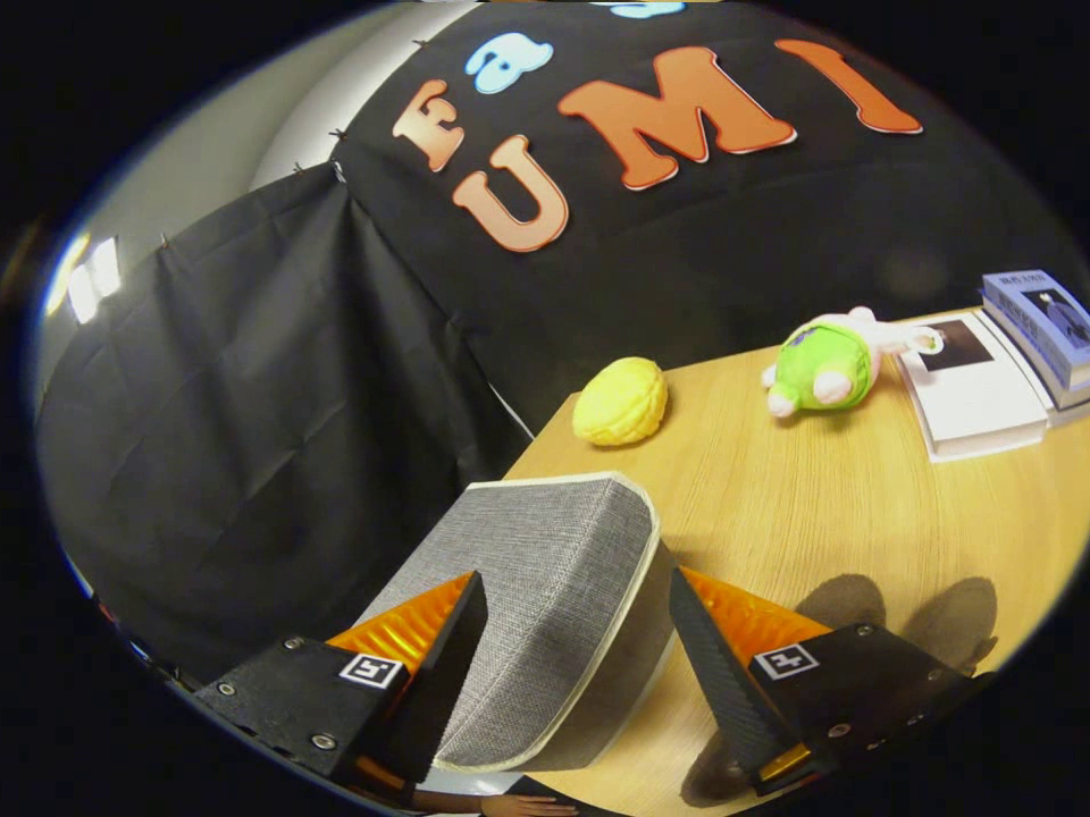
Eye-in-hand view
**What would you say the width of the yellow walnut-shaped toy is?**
14.8 centimetres

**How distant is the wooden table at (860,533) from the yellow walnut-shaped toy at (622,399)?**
39.7 centimetres

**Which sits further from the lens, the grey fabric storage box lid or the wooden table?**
The wooden table

